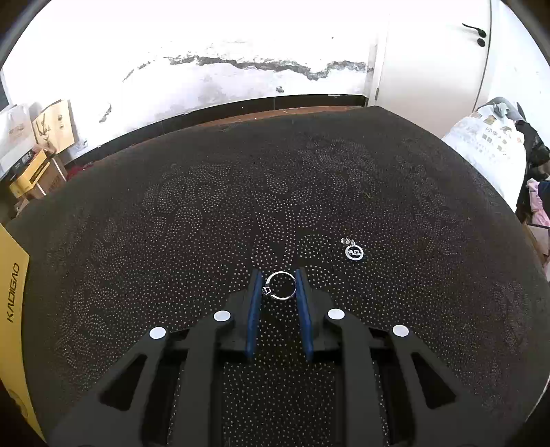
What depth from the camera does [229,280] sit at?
0.424 ft

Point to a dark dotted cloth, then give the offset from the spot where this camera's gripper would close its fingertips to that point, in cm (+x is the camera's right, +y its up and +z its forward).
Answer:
(275,179), offset (0.0, 7.5, 6.0)

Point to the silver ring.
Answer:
(281, 286)

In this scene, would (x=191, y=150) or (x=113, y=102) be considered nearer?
(x=191, y=150)

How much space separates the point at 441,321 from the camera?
0.10 metres

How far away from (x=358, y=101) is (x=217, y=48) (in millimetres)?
1195

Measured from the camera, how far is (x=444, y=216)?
0.534ft

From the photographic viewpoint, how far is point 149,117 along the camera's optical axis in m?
1.08

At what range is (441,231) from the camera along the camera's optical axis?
152mm

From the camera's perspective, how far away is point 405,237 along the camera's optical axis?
149mm

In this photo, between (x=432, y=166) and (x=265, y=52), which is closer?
(x=432, y=166)

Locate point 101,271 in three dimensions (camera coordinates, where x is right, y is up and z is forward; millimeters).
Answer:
(-143, -40, 127)

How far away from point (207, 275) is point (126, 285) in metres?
0.07

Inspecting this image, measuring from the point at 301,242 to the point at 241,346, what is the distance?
0.301 ft

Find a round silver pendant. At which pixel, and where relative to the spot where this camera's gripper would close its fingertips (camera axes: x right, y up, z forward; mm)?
(354, 253), offset (55, 14, 9)

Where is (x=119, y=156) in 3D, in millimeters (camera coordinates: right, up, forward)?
(-231, 98, 237)

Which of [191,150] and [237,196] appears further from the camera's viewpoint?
[191,150]

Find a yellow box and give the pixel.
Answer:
[14, 275]

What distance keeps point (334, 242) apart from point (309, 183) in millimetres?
65

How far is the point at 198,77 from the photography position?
1025 mm

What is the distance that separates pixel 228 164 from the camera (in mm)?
205
